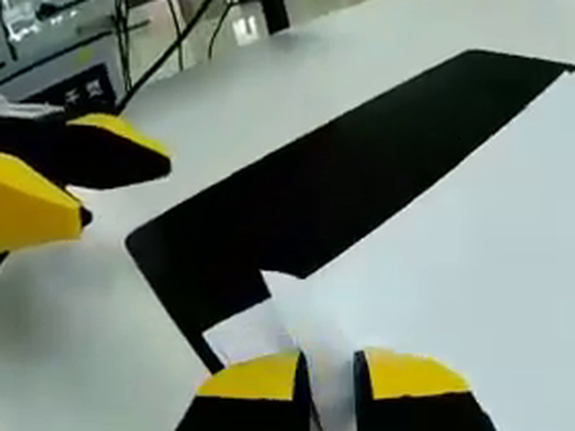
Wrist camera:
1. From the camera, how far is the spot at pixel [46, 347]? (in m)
approx. 0.17 metres
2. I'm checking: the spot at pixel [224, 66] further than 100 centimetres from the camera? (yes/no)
no
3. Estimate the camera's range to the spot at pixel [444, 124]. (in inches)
approx. 9 inches
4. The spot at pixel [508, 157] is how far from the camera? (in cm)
approx. 19 centimetres
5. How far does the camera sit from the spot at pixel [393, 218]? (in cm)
approx. 18 centimetres
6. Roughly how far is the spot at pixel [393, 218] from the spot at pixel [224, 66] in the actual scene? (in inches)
approx. 15 inches
